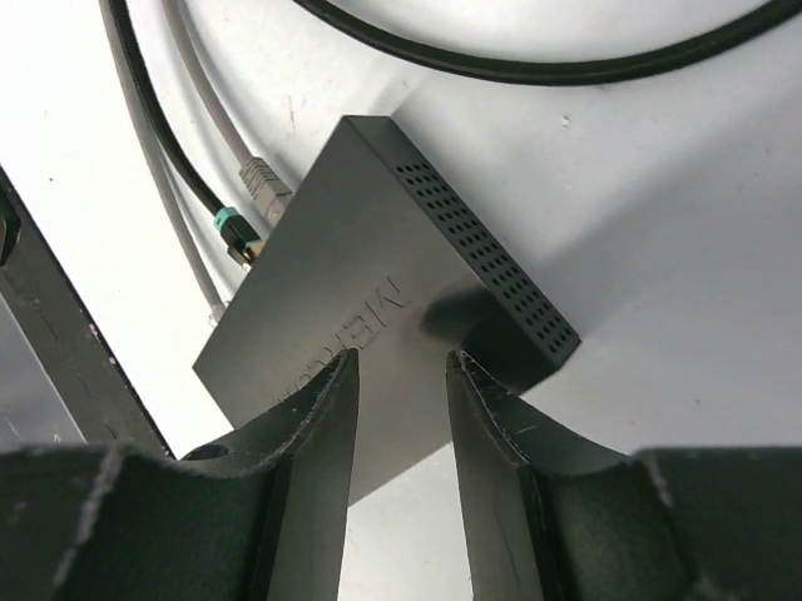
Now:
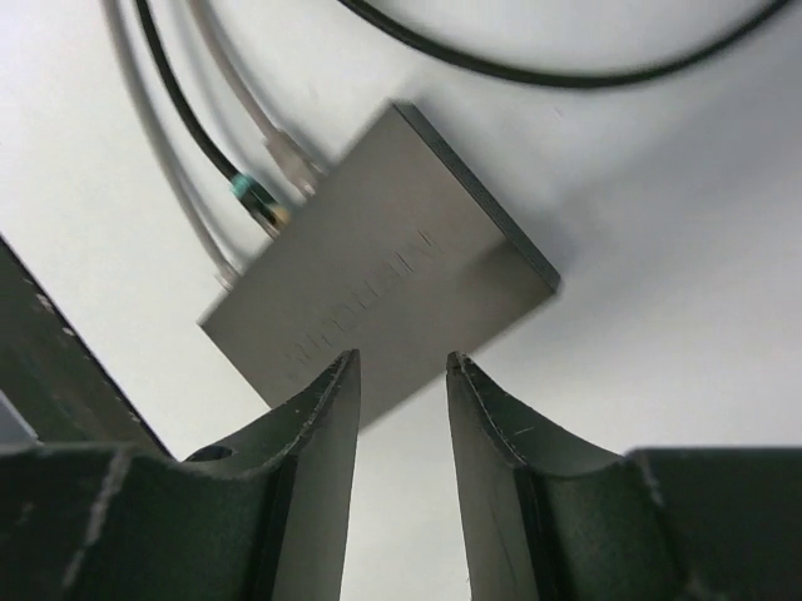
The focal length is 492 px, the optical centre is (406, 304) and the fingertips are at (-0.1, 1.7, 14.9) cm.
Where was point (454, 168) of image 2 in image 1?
[424, 196]
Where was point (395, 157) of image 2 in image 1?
[352, 180]
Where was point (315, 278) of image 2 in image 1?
[287, 324]
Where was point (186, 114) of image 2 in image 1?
[170, 142]
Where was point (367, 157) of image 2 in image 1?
[325, 184]
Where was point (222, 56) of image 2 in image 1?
[199, 75]
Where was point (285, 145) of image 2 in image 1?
[256, 173]
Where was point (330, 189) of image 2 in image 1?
[292, 223]
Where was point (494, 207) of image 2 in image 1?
[485, 247]
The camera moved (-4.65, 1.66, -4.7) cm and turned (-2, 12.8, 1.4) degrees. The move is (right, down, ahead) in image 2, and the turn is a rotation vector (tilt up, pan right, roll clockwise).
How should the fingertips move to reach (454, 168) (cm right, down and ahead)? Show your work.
Same point in image 1: (424, 196)
Lens distortion: small
With the camera's turn undone = (424, 196) rotated by (2, -12.8, -1.4) degrees = (310, 177)
Parallax in x = 310 - 454 = -144 px
Pixels from centre = 310 - 406 = -96 px
Depth = (focal length * move right - pixels from centre * move ahead) / parallax = (492 * (-4.65) - (-96) * (-4.7)) / (-144) = (-2287.8 - 451.2) / (-144) = -2739 / (-144) = 19.0 cm
Right of the camera = (x - centre x) * depth / focal length = (454 - 406) * 19.0 / 492 = 1.9 cm
Down from the camera = (y - centre y) * depth / focal length = (168 - 304) * 19.0 / 492 = -5.3 cm
Offset = (right, down, depth) - fingertips = (1.9, -5.3, 19.0) - (-0.1, 1.7, 14.9) = (2.0, -7.0, 4.1) cm
Between the fingers? no
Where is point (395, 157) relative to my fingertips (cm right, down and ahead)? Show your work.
Same point in image 1: (352, 180)
Lens distortion: small
With the camera's turn undone = (352, 180) rotated by (2, -12.8, -1.4) degrees = (231, 157)
Parallax in x = 231 - 395 = -164 px
Pixels from centre = 231 - 406 = -175 px
Depth = (focal length * move right - pixels from centre * move ahead) / parallax = (492 * (-4.65) - (-175) * (-4.7)) / (-164) = (-2287.8 - 822.5) / (-164) = -3110.3 / (-164) = 19.0 cm
Right of the camera = (x - centre x) * depth / focal length = (395 - 406) * 19.0 / 492 = -0.4 cm
Down from the camera = (y - centre y) * depth / focal length = (157 - 304) * 19.0 / 492 = -5.7 cm
Offset = (right, down, depth) - fingertips = (-0.4, -5.7, 19.0) - (-0.1, 1.7, 14.9) = (-0.3, -7.4, 4.1) cm
Between the fingers? no
